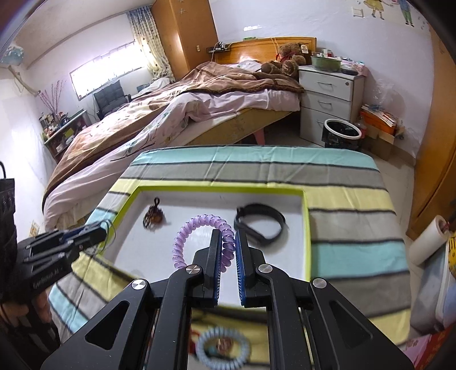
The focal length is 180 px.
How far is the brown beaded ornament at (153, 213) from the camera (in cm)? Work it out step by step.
Physical span: about 3.0 cm
Edges: (147, 210), (164, 220)
Span in pixels = sqrt((164 - 147)^2 + (220 - 210)^2) = 20 px
Depth = focal length * physical span / span in pixels = 180 * 3.0 / 20 = 27.0 cm
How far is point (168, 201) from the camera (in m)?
0.292
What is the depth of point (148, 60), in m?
1.982
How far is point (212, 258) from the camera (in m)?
0.088
